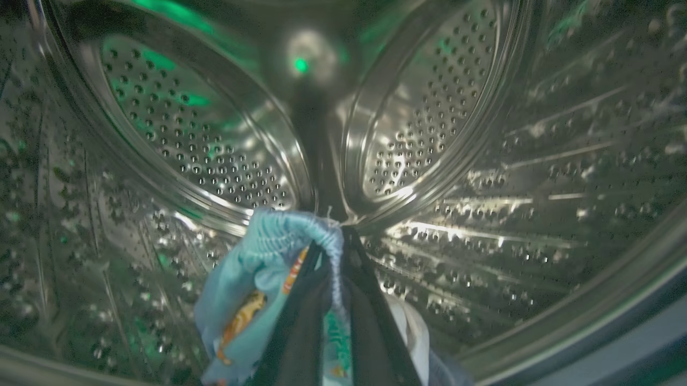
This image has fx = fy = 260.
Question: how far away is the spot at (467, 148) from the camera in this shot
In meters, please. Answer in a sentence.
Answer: The spot at (467, 148) is at a depth of 0.323 meters.

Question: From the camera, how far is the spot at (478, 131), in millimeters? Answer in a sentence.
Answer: The depth of the spot at (478, 131) is 314 millimeters.

